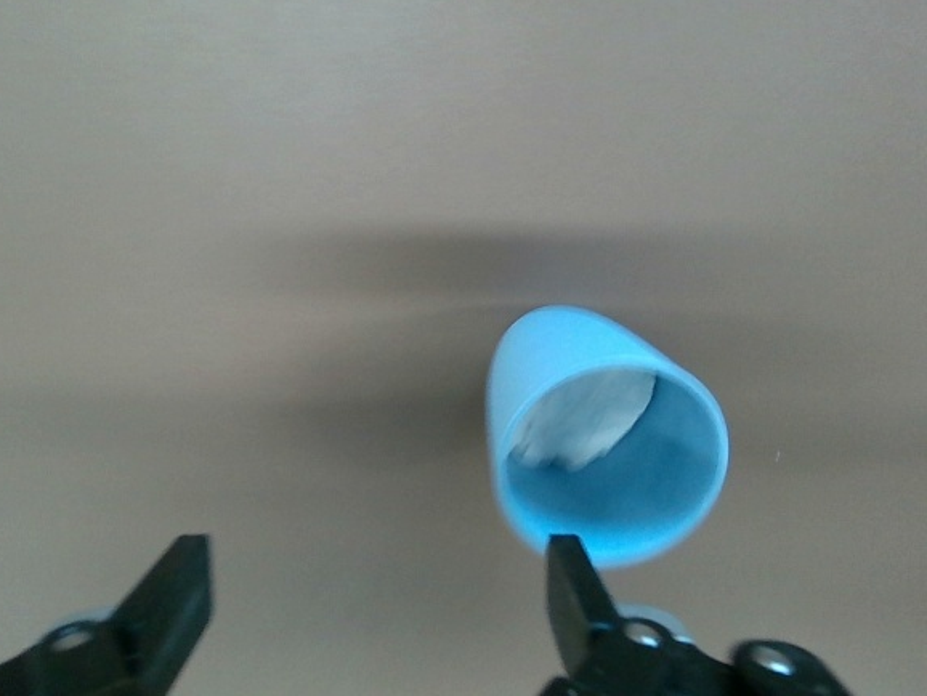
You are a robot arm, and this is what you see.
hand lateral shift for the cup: Right 10.3 cm
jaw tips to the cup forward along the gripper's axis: 8.6 cm
